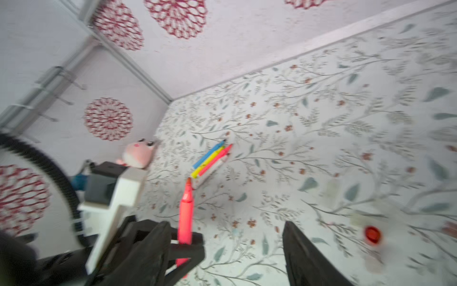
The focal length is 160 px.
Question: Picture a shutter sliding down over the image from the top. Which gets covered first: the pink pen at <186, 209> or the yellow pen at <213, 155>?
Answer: the yellow pen

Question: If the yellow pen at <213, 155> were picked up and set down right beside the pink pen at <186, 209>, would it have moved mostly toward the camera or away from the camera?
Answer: toward the camera

